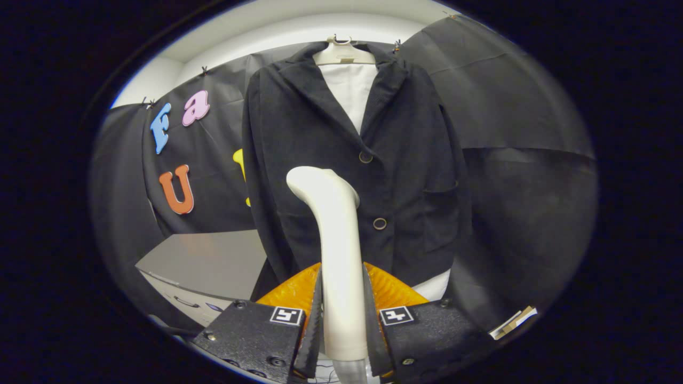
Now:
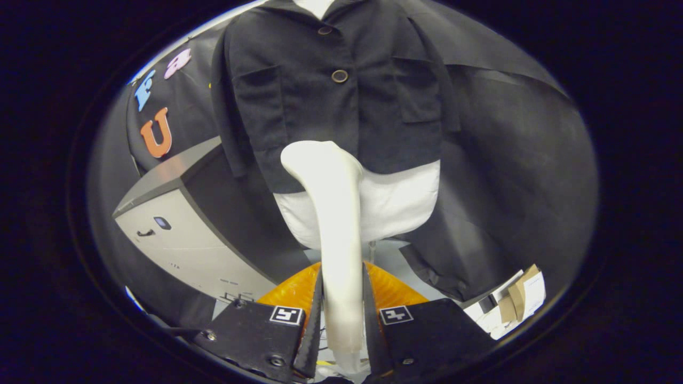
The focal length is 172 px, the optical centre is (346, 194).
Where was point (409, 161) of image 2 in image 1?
[426, 276]
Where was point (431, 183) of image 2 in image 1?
[442, 284]
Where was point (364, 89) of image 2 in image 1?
[398, 231]
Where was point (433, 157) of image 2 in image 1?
[446, 268]
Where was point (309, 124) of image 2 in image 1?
hidden
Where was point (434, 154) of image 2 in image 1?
[446, 266]
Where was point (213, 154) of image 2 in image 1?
[264, 272]
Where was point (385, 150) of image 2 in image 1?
[409, 273]
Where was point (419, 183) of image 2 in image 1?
[432, 286]
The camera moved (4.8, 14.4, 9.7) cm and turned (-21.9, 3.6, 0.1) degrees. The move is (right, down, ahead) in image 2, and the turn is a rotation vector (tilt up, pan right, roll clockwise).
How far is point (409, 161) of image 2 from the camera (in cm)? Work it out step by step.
Same point in image 1: (426, 276)
Lens distortion: too large to triangulate
Depth by eye ~ 28.5 cm
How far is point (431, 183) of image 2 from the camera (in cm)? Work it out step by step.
Same point in image 1: (442, 284)
Lens distortion: too large to triangulate
Depth by eye ~ 31.9 cm
